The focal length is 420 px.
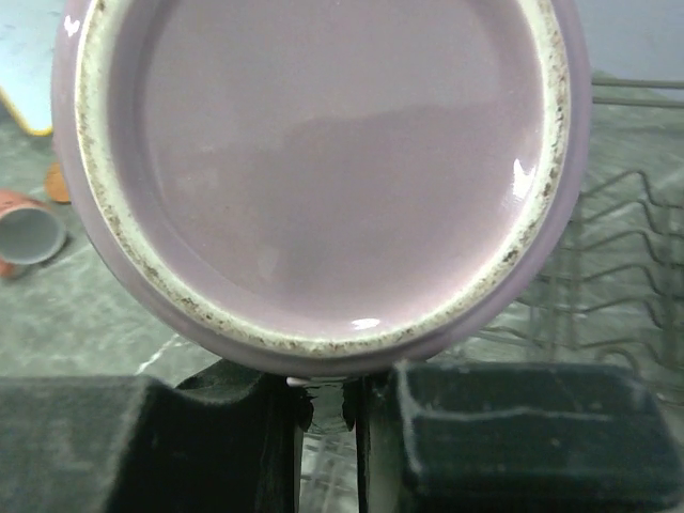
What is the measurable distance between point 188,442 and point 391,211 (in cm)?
4.5

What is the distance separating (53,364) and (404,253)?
1.555 ft

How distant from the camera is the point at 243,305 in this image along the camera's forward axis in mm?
67

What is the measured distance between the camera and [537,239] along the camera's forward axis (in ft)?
0.227

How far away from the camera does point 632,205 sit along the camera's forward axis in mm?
372

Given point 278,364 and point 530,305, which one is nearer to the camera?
point 278,364

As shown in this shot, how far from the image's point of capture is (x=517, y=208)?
0.069 meters

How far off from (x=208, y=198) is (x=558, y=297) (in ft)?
1.133

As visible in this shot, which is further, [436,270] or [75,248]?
[75,248]

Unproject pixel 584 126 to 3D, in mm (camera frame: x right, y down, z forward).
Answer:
(38, -21, 68)

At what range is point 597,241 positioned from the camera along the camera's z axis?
0.364m

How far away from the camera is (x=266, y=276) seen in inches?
2.74

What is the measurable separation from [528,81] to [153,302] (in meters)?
0.068

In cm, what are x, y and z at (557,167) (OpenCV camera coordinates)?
(3.4, -1.4, 6.8)

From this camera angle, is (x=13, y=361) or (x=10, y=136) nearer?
(x=13, y=361)

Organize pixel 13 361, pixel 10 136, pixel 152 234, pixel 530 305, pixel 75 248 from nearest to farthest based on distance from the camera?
pixel 152 234 < pixel 530 305 < pixel 13 361 < pixel 75 248 < pixel 10 136

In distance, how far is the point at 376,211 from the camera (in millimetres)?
70

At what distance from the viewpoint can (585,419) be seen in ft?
0.114

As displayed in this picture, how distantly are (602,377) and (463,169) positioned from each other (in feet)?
0.136

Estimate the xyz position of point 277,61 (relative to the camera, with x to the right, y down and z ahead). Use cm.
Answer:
(-1.1, -3.0, 6.6)

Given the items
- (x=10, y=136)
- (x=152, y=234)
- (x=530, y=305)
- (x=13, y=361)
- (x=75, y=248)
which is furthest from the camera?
(x=10, y=136)

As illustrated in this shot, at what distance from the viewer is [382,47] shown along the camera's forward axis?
0.066m
